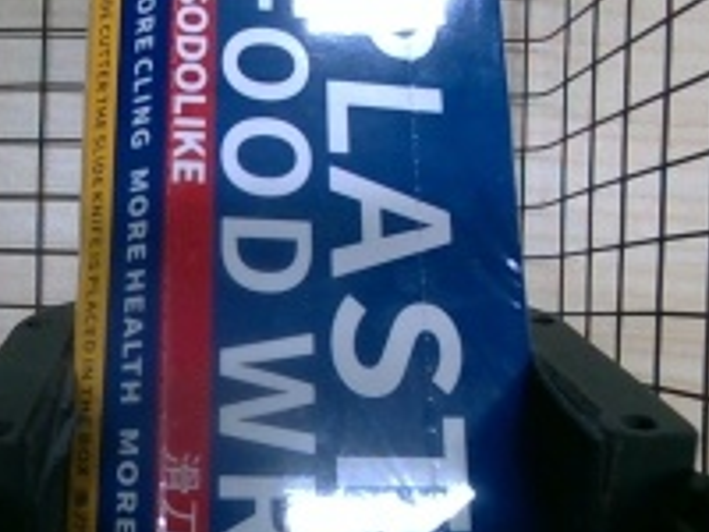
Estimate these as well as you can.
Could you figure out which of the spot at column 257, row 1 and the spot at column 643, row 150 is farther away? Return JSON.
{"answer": "spot at column 643, row 150"}

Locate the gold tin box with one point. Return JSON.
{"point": null}

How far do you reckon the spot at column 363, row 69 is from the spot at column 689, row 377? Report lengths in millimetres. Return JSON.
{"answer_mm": 156}

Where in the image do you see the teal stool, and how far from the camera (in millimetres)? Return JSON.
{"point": null, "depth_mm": null}

